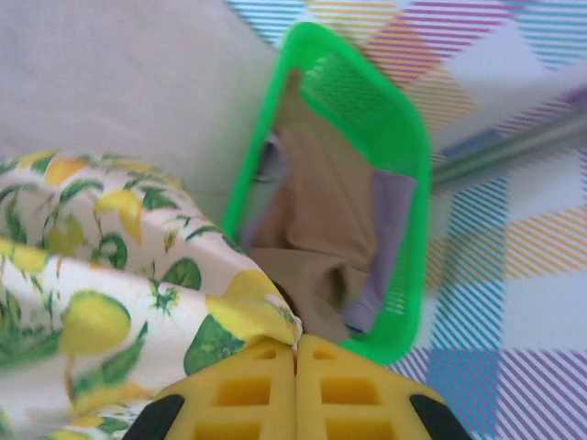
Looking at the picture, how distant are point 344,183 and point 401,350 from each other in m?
0.21

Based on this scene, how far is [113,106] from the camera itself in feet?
1.22

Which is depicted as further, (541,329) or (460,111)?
(460,111)

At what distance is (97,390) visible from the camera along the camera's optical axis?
0.348 ft

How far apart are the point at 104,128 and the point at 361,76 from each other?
1.087 feet

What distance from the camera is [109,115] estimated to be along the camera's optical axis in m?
0.37

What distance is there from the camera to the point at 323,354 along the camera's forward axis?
81 mm

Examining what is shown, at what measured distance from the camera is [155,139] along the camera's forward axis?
390mm

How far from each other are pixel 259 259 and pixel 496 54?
39.0 cm

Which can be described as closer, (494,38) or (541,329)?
(541,329)

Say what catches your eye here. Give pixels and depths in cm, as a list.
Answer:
- olive-khaki skirt (321, 229): 40.7 cm
- lavender-grey skirt (390, 229): 46.9 cm

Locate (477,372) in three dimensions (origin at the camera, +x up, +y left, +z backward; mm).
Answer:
(-166, -206, -392)

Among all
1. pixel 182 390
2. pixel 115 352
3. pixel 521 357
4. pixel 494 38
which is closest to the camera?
pixel 182 390

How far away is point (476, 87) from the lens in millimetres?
485

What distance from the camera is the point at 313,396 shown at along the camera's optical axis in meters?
0.06

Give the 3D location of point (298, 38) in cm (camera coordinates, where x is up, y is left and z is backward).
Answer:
(21.7, -1.1, -42.5)

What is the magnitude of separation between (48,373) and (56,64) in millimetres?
346

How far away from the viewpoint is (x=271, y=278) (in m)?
0.30
